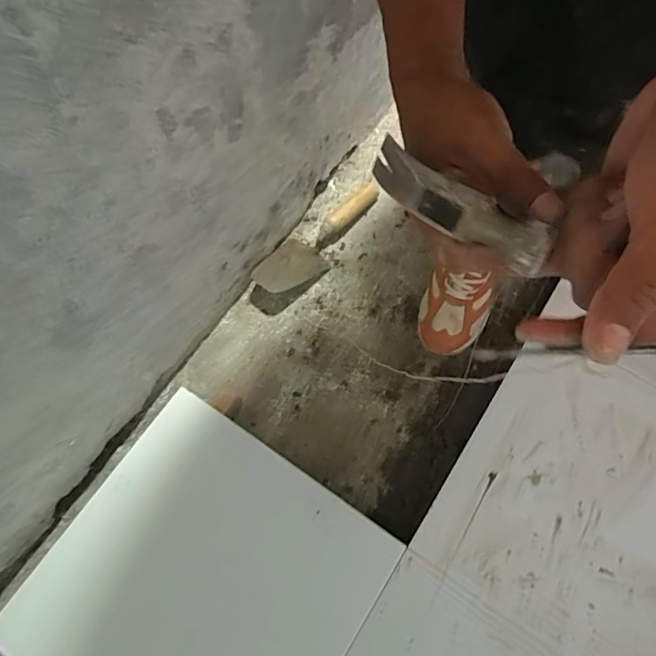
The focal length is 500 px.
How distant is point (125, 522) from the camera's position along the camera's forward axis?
0.714 m

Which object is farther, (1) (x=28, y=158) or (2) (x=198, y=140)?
(2) (x=198, y=140)

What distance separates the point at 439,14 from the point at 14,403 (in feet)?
1.777

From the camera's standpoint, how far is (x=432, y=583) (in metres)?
0.657

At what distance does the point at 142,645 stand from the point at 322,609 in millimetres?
246

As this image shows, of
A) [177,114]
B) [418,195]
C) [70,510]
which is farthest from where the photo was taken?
[70,510]

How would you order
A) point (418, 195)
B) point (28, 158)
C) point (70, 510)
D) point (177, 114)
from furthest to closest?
point (70, 510), point (177, 114), point (28, 158), point (418, 195)

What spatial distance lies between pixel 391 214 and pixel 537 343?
0.730 metres

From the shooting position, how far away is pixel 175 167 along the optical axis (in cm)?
55.0

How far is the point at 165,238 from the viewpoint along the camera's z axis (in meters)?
0.602

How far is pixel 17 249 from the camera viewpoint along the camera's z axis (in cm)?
43.0

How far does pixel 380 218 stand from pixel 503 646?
2.262 ft

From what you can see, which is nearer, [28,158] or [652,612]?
[28,158]

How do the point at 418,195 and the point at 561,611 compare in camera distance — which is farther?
the point at 561,611

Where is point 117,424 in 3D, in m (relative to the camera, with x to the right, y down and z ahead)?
(-0.315, 0.144, 0.745)

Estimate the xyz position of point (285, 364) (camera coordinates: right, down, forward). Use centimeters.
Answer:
(-7.1, 6.1, 83.8)

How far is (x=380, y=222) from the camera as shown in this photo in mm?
925

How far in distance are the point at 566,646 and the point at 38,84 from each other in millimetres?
825

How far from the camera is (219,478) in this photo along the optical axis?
0.766 m

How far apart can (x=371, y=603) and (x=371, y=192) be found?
0.674 m

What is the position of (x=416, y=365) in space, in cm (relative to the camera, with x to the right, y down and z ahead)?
(14.7, 6.2, 82.8)

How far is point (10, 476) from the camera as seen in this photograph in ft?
1.948

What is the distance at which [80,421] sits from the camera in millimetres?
653
